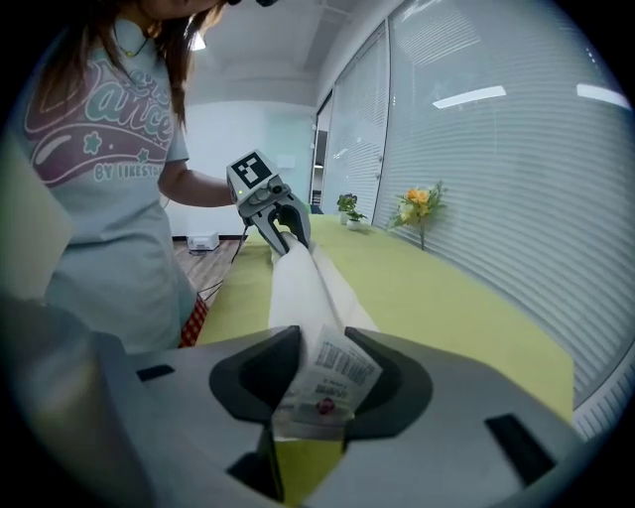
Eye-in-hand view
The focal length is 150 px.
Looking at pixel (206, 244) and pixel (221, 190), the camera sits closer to pixel (221, 190).
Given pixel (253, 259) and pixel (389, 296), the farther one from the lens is pixel (253, 259).
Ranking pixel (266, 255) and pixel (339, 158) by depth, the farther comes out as pixel (339, 158).
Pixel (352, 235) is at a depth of 56 cm.
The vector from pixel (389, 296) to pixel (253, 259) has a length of 28 cm.
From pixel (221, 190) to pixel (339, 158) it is 127 cm.
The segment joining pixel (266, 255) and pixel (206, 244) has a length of 235 cm.
